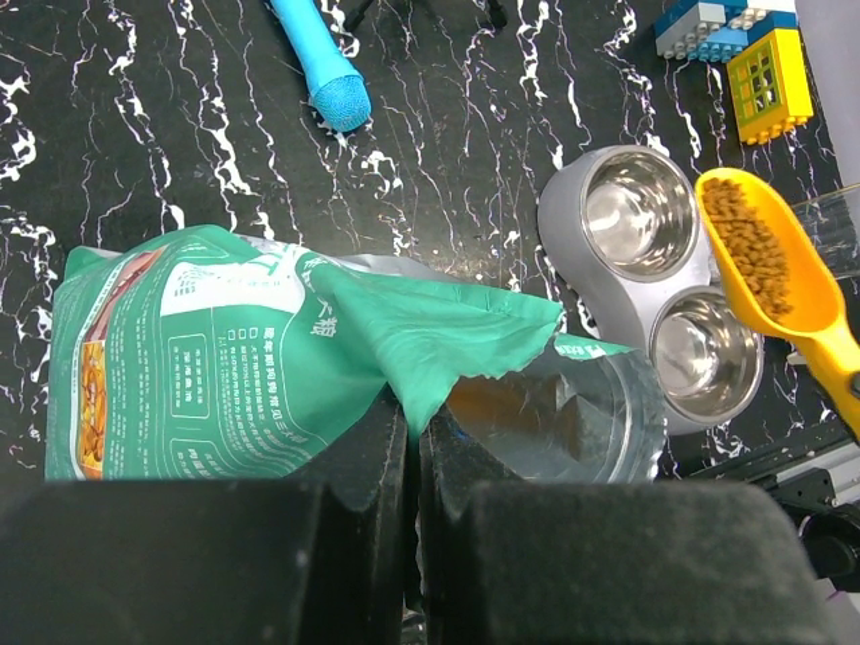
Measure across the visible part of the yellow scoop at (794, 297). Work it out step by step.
Real size ≈ 5.9 cm
Edge pixels: (748, 326), (831, 275)
Size in the image = √((831 - 748)² + (326 - 275)²) = 97 px
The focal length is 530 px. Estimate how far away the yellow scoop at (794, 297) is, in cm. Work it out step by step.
Depth = focal length × real size / size in the image = 530 × 5.9 / 97 = 32.2 cm
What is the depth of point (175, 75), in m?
0.452
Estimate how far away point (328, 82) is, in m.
0.440
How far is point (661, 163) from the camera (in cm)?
51.5
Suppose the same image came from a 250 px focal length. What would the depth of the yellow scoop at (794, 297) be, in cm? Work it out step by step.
Depth = focal length × real size / size in the image = 250 × 5.9 / 97 = 15.2 cm
